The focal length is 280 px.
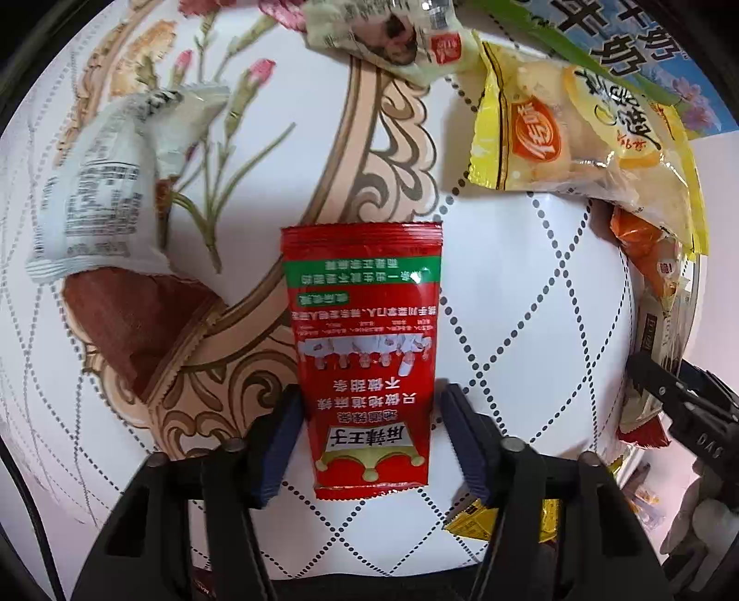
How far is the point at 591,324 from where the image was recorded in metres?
0.11

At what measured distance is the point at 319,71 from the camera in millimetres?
74

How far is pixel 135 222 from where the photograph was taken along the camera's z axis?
0.223 ft

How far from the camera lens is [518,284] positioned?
0.332 feet

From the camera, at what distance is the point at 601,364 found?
116 millimetres

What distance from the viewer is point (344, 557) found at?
0.378 ft

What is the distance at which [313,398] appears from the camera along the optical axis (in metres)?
0.09

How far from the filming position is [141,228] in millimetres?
70

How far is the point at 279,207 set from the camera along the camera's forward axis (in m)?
0.08
